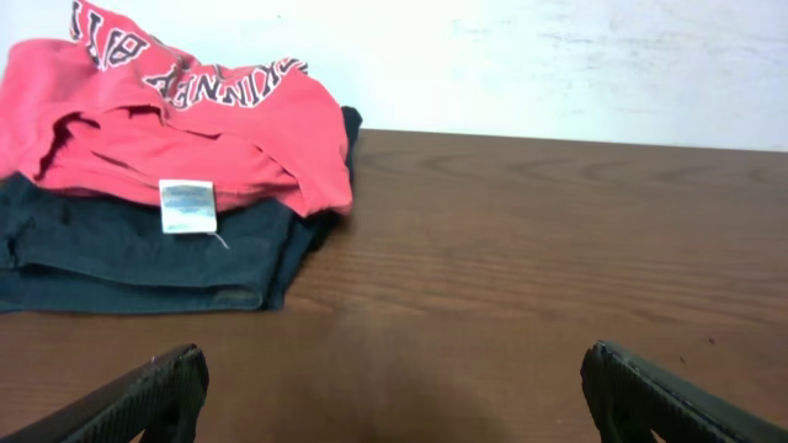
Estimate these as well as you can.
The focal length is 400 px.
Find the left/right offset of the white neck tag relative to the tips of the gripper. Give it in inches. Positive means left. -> +5.4
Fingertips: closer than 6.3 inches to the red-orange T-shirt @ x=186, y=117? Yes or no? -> no
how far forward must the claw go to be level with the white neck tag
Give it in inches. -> 6.8
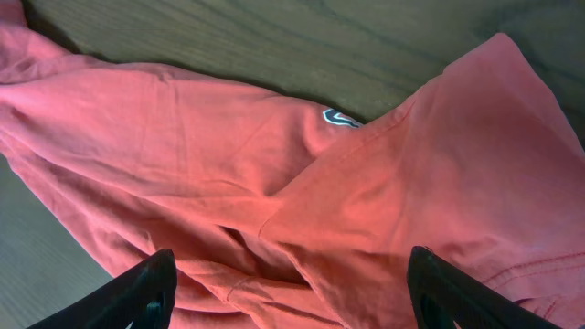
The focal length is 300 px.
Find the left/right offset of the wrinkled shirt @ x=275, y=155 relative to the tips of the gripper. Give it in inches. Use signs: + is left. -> +0.5
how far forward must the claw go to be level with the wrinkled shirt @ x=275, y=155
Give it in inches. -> 5.7
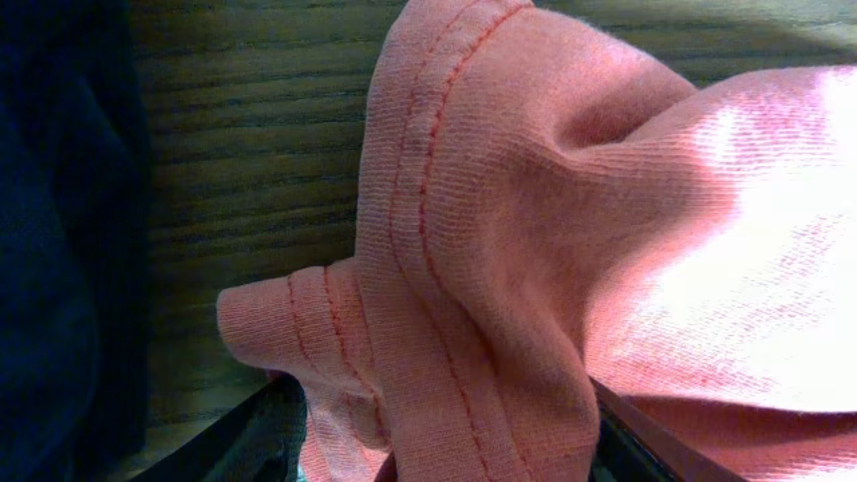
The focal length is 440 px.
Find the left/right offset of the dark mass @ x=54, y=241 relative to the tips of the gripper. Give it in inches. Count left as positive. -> +2.0
